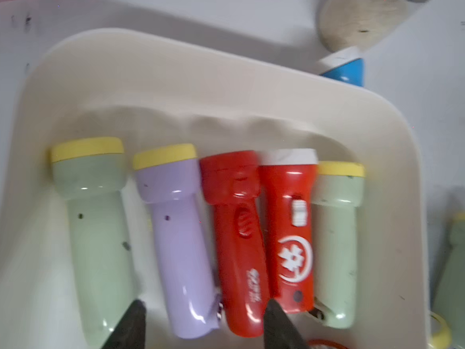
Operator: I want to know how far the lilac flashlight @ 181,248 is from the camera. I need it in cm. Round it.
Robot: The depth is 18 cm.
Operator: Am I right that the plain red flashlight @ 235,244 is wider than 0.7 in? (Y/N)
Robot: Y
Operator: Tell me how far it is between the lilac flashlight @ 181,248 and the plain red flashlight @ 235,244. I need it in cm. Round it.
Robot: Approximately 4 cm.
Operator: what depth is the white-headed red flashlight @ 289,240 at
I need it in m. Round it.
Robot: Its depth is about 0.20 m.
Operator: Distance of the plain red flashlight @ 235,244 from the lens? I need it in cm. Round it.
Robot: About 18 cm from the camera.
